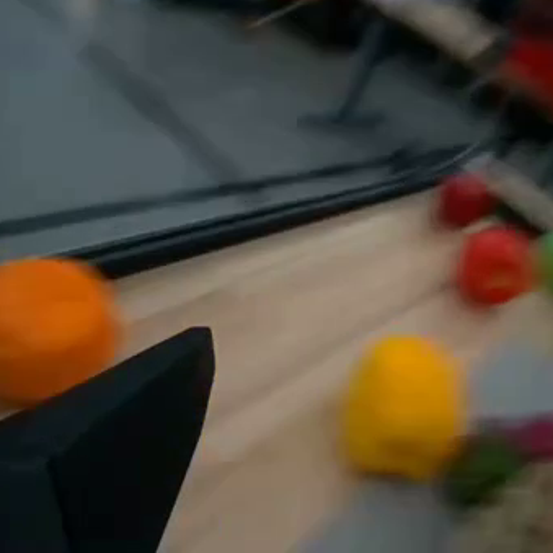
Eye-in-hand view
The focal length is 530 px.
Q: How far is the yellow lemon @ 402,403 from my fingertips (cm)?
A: about 20.1 centimetres
